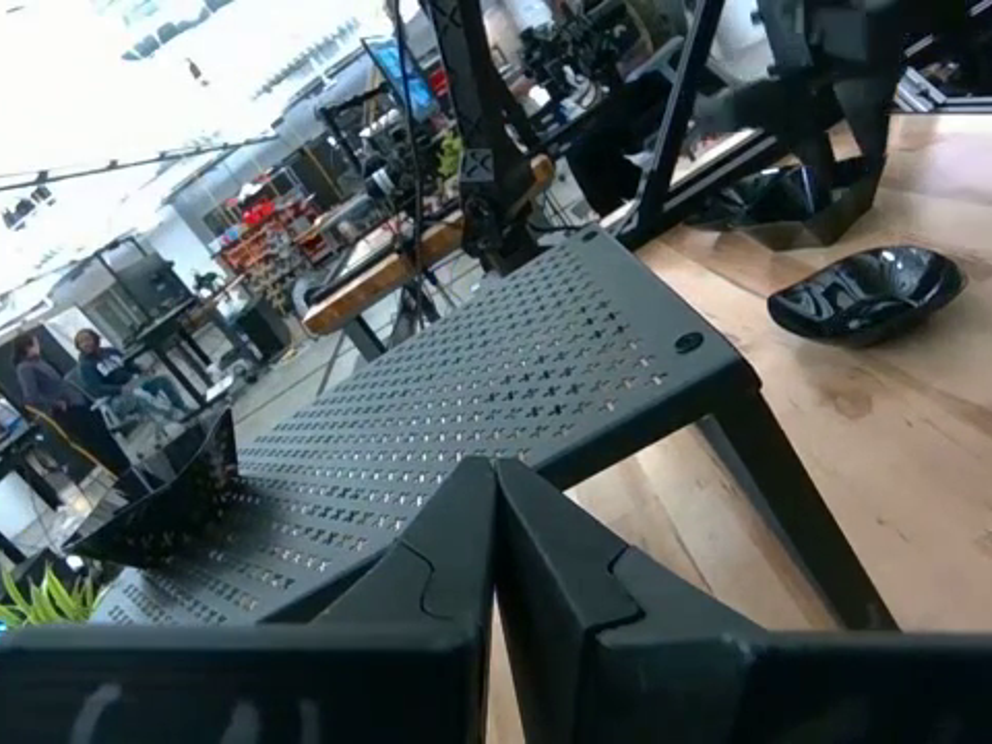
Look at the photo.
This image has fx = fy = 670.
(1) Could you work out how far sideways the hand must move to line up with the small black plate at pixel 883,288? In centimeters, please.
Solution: Right by 23.6 cm
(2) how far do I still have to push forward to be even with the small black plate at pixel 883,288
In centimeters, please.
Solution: About 27.1 cm
